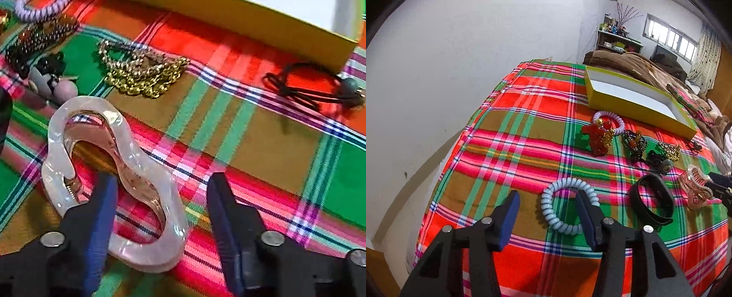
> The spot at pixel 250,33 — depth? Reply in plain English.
Around 19.1 cm.
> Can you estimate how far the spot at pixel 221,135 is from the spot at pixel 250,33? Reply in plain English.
roughly 7.8 cm
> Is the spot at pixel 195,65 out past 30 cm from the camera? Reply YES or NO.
NO
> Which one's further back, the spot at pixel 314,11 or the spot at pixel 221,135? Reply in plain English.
The spot at pixel 314,11 is farther.
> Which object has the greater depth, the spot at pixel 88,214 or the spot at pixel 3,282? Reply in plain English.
The spot at pixel 88,214 is more distant.
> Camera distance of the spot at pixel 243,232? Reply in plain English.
About 8.7 cm.
